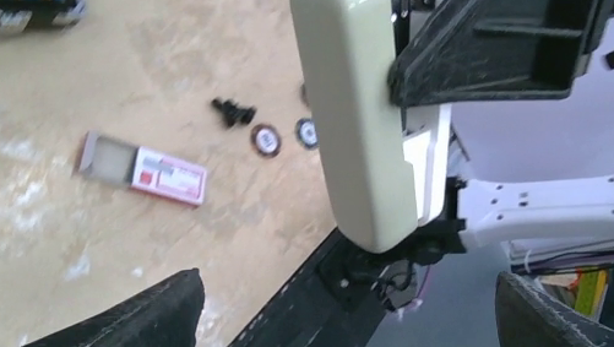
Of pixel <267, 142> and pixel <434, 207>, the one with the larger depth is pixel <267, 142>.
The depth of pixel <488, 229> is 52.4 cm.
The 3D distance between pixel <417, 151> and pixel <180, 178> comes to 35.6 cm.
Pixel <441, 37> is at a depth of 15.8 cm.
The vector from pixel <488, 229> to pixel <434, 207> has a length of 35.6 cm.
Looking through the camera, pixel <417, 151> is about 18.4 cm away.
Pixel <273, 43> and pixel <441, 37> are 51.4 cm apart.
